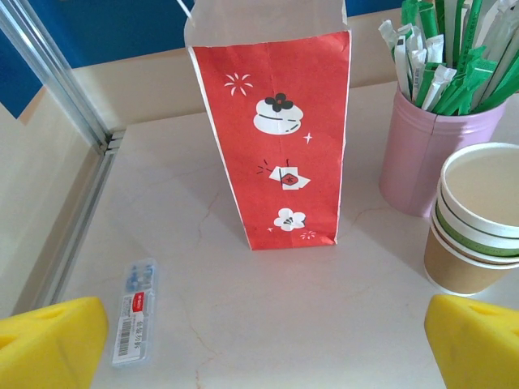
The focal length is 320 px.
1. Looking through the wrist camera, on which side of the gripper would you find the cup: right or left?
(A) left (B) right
(B) right
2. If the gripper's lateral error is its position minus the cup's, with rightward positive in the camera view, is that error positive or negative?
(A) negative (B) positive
(A) negative
